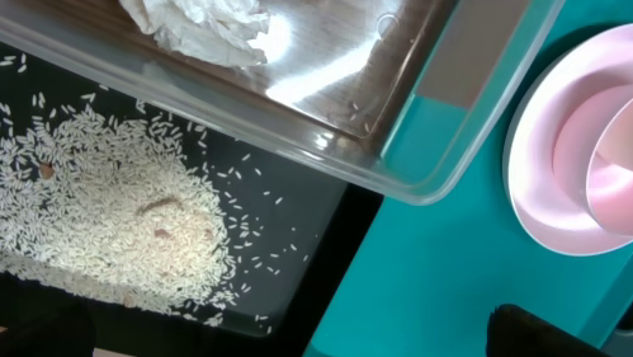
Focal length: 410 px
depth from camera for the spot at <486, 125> 218 millimeters
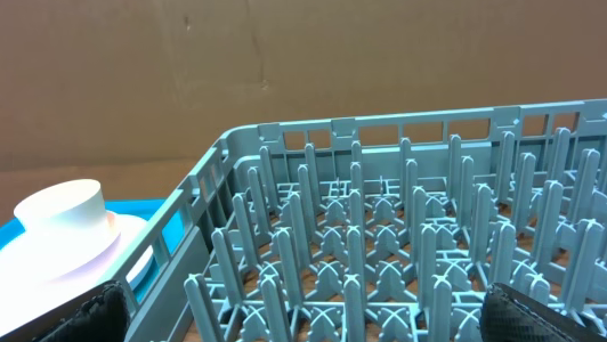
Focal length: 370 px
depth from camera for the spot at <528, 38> 497 millimeters
